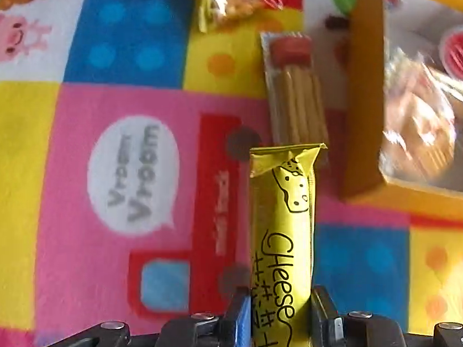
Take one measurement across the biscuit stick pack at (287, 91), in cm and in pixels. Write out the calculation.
Real size ≈ 4.3 cm
Edges: (266, 94), (320, 87)
Apparent size = √((320 - 266)² + (94 - 87)²) = 54 px
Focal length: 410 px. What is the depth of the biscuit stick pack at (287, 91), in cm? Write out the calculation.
Depth = focal length × real size / apparent size = 410 × 4.3 / 54 = 32.6 cm
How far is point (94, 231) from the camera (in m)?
0.281
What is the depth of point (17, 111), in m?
0.277
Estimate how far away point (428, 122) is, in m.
0.274
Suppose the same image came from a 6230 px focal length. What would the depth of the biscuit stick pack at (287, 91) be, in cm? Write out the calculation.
Depth = focal length × real size / apparent size = 6230 × 4.3 / 54 = 496.1 cm
